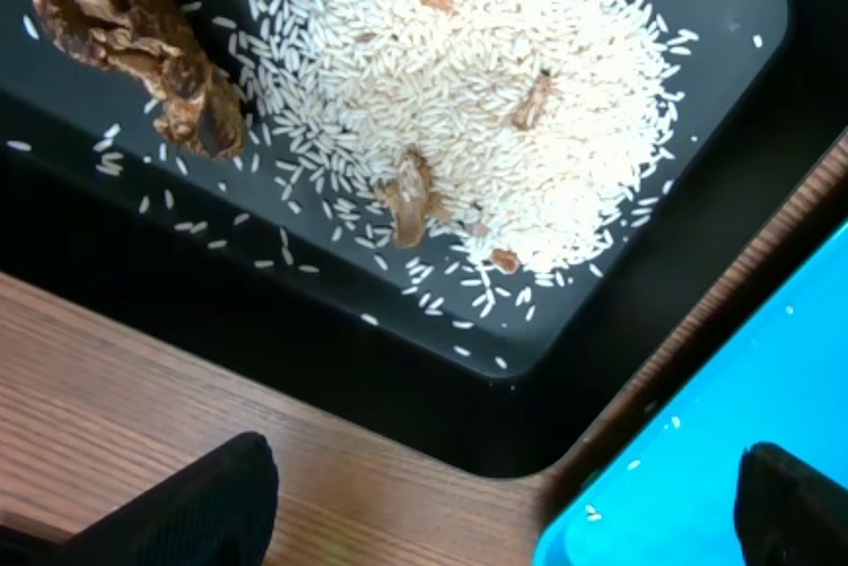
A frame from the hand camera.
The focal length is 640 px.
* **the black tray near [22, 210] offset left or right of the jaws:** Left: 14.7 cm
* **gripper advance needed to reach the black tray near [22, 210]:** 10.5 cm
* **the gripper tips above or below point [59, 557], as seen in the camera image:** Above
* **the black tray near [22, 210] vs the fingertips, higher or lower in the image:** Higher
